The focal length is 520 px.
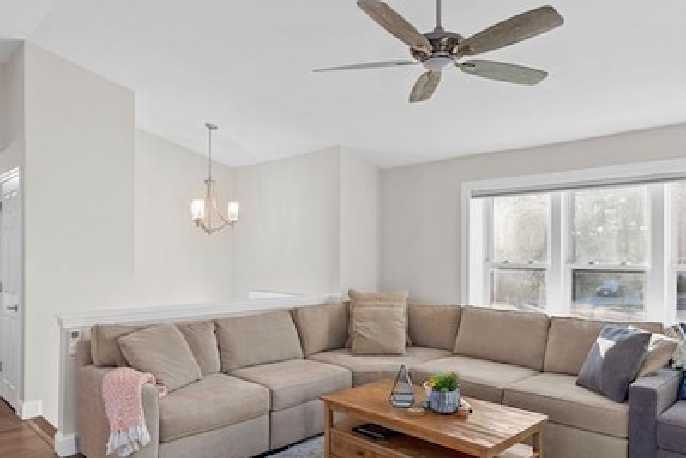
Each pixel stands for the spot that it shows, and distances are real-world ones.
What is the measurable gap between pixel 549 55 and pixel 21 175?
413 centimetres

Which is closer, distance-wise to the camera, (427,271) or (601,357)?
(601,357)

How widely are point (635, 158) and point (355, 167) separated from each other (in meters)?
2.72

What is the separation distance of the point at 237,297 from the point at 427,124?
12.0ft

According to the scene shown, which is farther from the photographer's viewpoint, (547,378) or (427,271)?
(427,271)

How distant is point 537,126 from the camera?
160 inches

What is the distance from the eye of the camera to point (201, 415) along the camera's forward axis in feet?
10.2

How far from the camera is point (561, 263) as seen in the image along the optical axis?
440 cm

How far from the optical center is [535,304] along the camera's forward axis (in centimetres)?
462

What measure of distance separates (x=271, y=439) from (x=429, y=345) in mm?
1866

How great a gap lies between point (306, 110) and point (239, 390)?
2455 millimetres

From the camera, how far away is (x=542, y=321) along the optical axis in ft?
13.1

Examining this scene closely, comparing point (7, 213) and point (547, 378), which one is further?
point (7, 213)

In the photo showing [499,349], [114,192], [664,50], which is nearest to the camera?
[664,50]

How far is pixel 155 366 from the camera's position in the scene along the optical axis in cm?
332

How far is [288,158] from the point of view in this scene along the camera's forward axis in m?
6.05

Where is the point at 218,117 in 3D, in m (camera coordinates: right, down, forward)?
(-1.19, -1.08, 5.27)

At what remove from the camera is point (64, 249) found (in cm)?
453

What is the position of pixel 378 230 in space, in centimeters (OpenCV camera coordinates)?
(42, 3, 579)

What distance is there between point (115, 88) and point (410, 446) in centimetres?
398

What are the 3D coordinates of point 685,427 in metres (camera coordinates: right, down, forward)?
(1.86, 1.08, 2.57)

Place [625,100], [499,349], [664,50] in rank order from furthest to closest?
[499,349]
[625,100]
[664,50]

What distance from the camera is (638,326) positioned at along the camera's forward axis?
11.4ft
